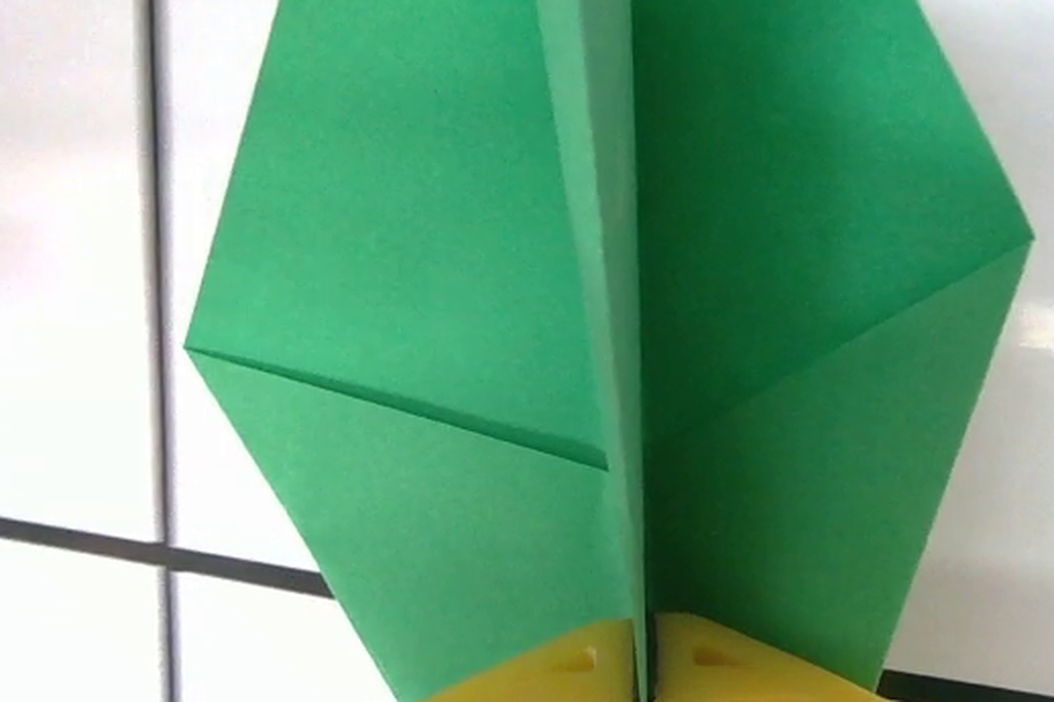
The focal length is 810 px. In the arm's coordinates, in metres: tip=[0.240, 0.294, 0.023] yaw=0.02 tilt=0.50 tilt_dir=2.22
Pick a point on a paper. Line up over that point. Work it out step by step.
Paper: pixel (426, 277)
Going straight down, the gripper lands at: (677, 618)
Error right in the picture ≈ -0.025 m
Error up in the picture ≈ 0.046 m
Picture right, in the arm's axes = (cos(yaw), sin(yaw)) = (cos(0.02), sin(0.02)) = (1.000, 0.020)
Picture up, in the arm's axes = (-sin(yaw), cos(yaw)) = (-0.020, 1.000)
Move = error right · picture right + error up · picture up = -0.025 · (1.000, 0.020) + 0.046 · (-0.020, 1.000) = (-0.026, 0.045) m
Target = tip + move = (0.240, 0.294) + (-0.026, 0.045) = (0.214, 0.339) m
Distance to move = √((-0.026)² + 0.045²) = 0.052 m
Lined up already (within 0.02 m)? 0.052 ≥ 0.02, so no
